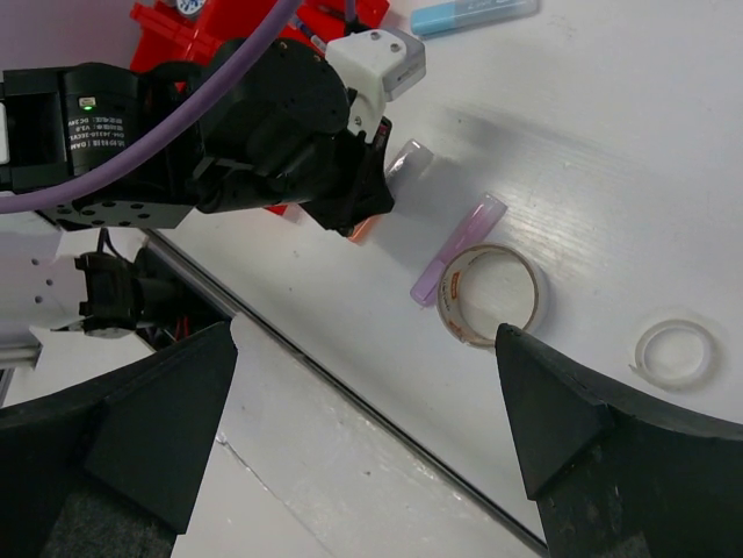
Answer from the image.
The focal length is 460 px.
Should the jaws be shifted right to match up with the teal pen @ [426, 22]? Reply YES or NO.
YES
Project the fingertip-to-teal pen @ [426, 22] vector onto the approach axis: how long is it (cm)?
38.2
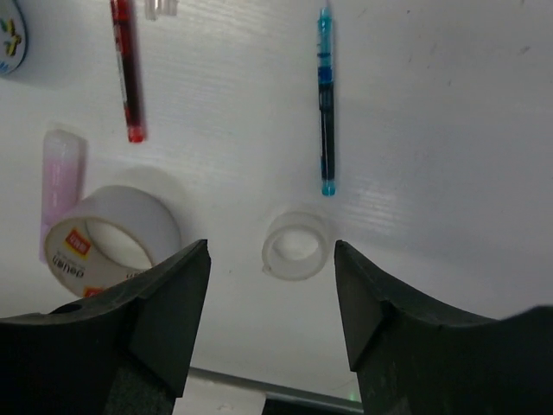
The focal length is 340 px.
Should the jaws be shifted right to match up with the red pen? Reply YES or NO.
NO
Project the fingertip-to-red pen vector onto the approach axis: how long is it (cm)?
13.2
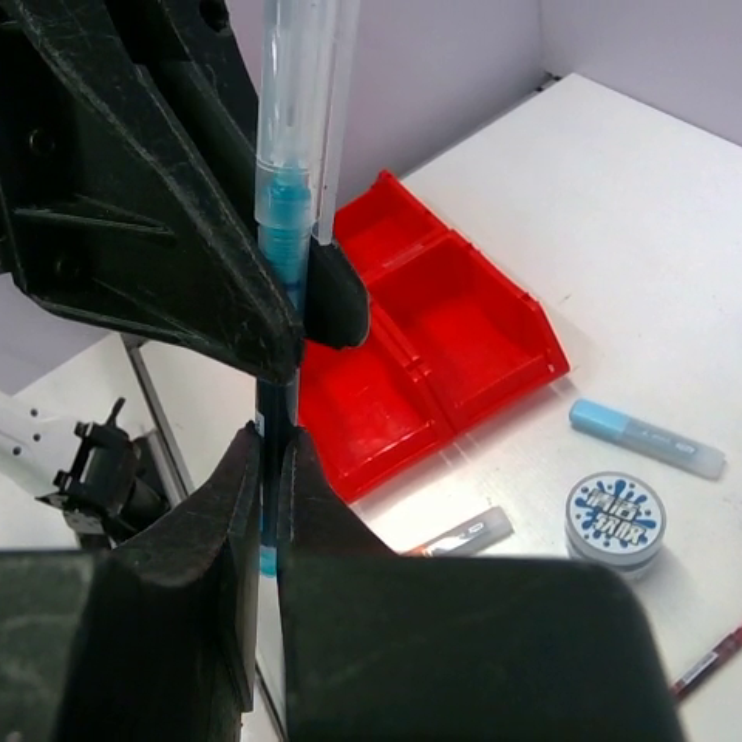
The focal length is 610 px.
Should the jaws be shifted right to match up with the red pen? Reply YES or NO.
YES
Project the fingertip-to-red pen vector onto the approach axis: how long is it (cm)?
4.3
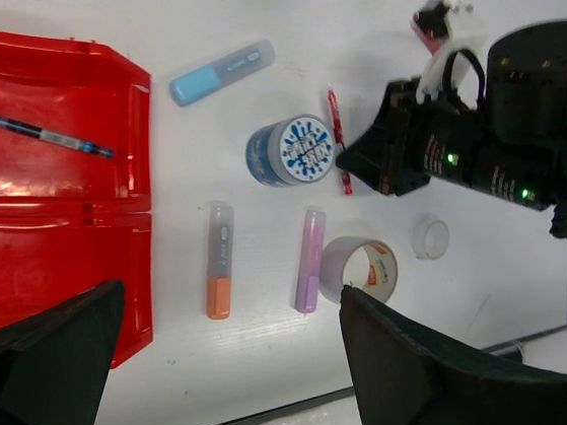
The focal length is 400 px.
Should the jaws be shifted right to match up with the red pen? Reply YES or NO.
YES
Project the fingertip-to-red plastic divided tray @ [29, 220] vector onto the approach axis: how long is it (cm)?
10.6
